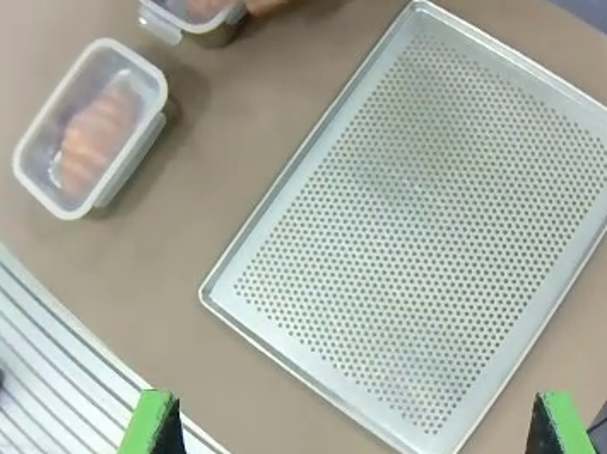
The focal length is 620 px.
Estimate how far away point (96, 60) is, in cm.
65.3
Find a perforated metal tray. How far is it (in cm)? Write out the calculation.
Position in the image: (402, 265)
Edges: (314, 390), (541, 67)
Apparent size = √((541 − 314)² + (390 − 67)²) = 395 px
True size ≈ 41.0 cm
Distance = focal length × true size ÷ apparent size = 620 × 41.0 ÷ 395 = 64.4 cm
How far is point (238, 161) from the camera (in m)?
0.66
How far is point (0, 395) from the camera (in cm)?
80.0
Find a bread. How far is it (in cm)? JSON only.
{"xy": [100, 130], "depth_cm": 65.8}
